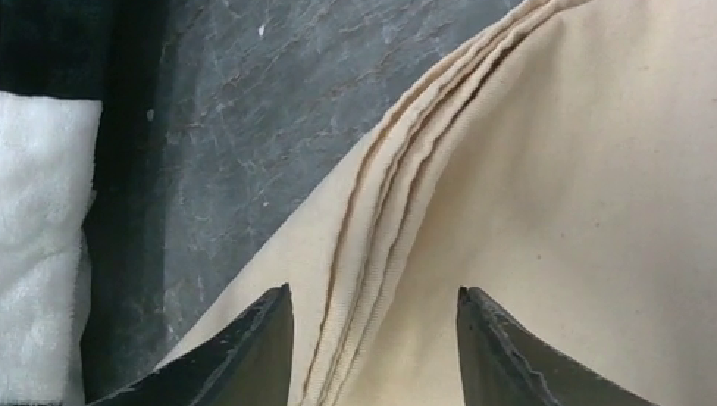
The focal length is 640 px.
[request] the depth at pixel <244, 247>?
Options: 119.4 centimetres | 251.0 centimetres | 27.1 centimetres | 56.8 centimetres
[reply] 27.1 centimetres
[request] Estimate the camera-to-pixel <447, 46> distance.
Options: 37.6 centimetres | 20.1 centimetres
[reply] 20.1 centimetres
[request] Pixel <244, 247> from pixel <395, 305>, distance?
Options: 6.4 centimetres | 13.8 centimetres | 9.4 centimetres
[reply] 9.4 centimetres
